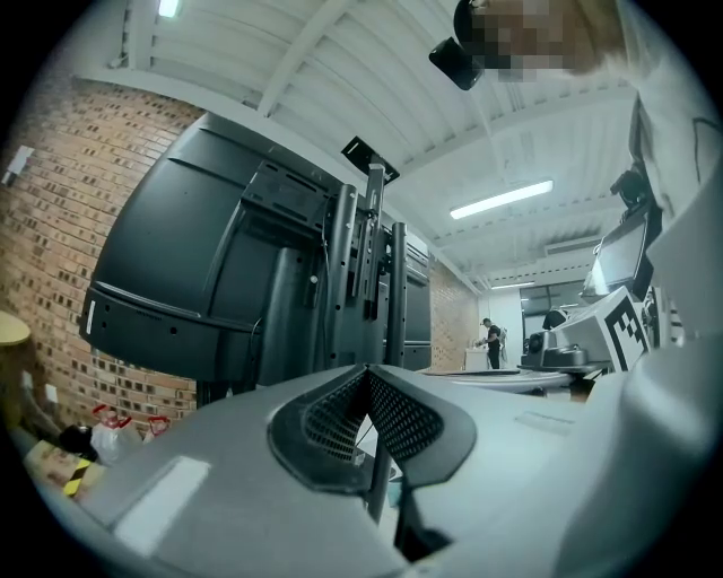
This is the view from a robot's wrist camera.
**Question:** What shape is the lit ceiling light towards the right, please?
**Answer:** A long, thin rectangle.

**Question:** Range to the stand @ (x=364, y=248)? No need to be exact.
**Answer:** Roughly 0.44m

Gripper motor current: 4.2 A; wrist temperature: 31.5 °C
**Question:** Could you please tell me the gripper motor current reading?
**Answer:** The gripper motor current is 4.2 A.

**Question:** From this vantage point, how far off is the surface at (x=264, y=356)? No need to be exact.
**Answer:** Roughly 0.29m

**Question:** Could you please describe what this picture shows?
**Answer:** A fisheye view of an indoor room with a brick wall, the back of a large dark screen on a stand, a gripper in the foreground, and people in view.

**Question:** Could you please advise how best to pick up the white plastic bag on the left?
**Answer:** Gently, by its red handles.

